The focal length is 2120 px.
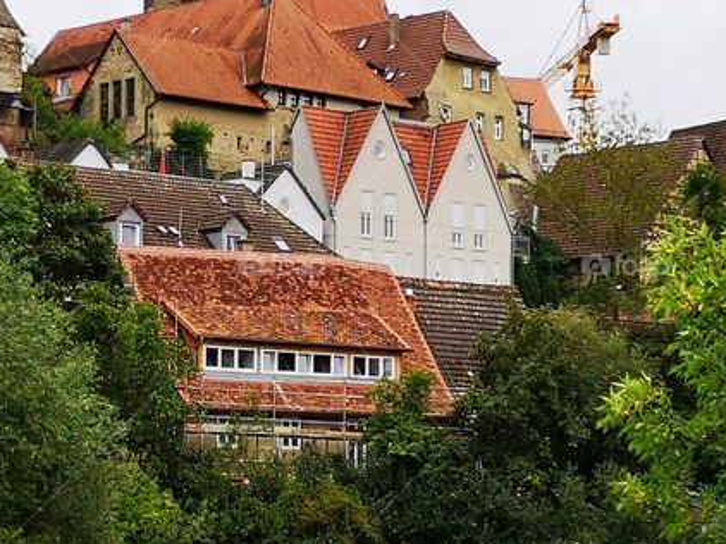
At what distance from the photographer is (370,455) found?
58.8 meters

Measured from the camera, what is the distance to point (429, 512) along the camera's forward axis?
184 feet

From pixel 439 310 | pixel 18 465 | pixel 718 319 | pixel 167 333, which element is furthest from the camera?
pixel 439 310

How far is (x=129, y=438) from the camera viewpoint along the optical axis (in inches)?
2071

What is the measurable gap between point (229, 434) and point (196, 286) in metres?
7.88

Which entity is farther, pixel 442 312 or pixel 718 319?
pixel 442 312

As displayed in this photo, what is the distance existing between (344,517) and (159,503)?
6.18m

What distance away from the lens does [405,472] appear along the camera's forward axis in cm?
5833

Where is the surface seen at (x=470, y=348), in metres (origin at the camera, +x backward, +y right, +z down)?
(-68.12, 3.44, 2.46)

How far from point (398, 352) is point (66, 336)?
83.0 ft

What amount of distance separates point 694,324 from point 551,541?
41.5 meters

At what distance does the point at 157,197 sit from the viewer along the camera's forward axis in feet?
254

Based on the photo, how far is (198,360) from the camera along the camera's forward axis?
6103 centimetres

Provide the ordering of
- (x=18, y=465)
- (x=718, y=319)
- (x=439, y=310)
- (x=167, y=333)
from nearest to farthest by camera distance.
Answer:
1. (x=718, y=319)
2. (x=18, y=465)
3. (x=167, y=333)
4. (x=439, y=310)

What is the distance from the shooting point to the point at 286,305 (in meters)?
64.9

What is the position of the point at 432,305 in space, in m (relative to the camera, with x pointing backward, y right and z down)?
(-71.13, 2.33, 1.13)

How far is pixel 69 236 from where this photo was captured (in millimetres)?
63049

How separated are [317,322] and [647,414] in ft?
162

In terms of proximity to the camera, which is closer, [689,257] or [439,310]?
[689,257]

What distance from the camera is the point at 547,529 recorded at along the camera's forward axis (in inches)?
2192

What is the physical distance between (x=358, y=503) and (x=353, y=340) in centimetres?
919

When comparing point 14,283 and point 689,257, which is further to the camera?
point 14,283

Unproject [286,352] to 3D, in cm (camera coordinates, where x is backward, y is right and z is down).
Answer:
(-6299, -228, 238)
